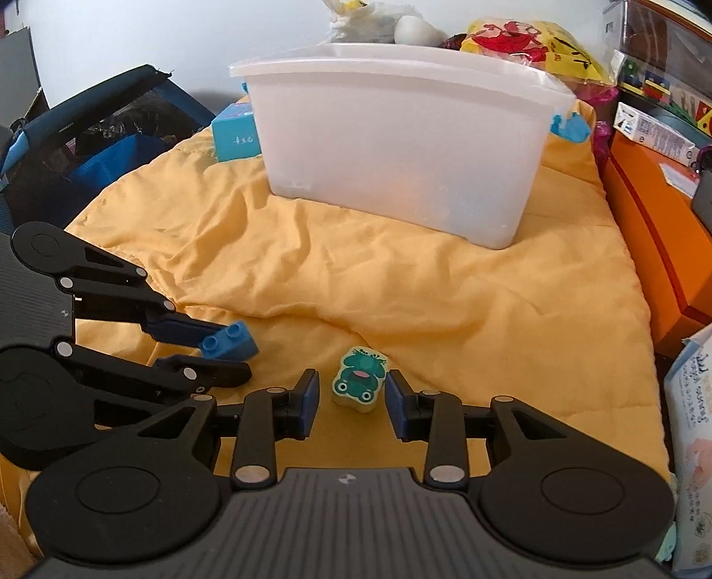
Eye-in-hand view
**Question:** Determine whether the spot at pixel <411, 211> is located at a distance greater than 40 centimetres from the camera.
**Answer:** Nope.

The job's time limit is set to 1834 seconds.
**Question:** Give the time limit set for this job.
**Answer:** 1834 seconds

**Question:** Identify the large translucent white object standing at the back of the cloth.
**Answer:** It is a plastic storage bin.

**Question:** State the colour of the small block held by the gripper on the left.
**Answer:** Blue

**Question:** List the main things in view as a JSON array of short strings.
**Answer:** ["black gripper at the bottom", "black gripper on the left", "small blue block", "small block with a green animal picture", "translucent white plastic bin", "yellow-orange cloth", "small light-blue box", "yellow and red plastic bag", "orange object on the right", "clear container with colourful items"]

